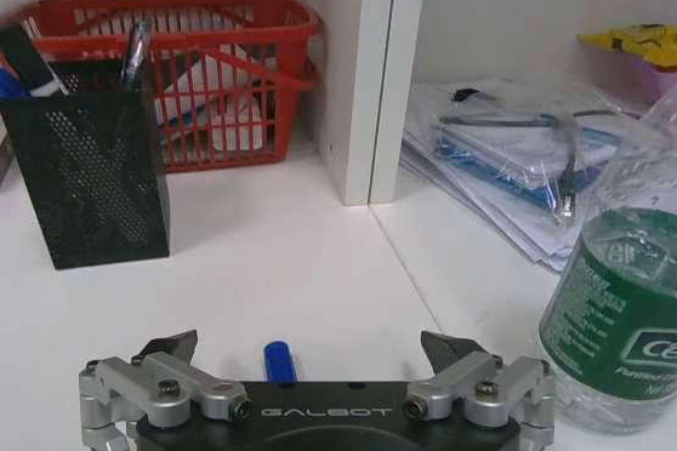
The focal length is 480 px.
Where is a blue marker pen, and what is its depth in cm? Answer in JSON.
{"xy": [282, 361], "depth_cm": 22.3}
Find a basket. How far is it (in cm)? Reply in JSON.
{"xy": [209, 70], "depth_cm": 34.7}
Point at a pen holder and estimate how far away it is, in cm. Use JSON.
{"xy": [86, 175], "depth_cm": 26.6}
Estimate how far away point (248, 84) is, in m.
0.36
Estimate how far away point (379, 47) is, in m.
0.30
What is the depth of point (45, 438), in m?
0.20
